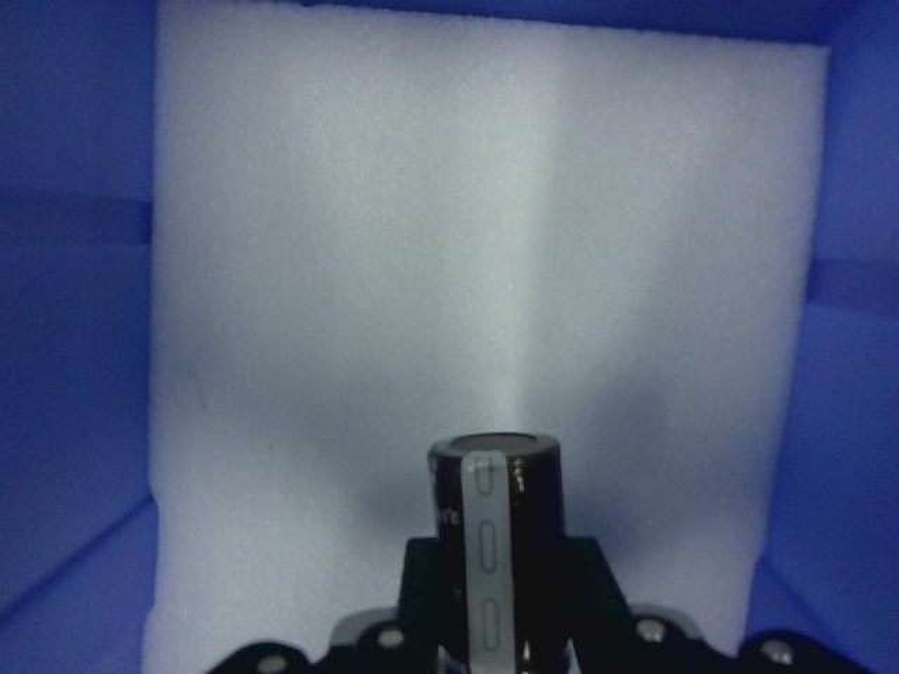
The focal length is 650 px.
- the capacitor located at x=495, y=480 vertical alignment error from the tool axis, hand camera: 3.1 cm up
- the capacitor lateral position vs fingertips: 0.3 cm to the left
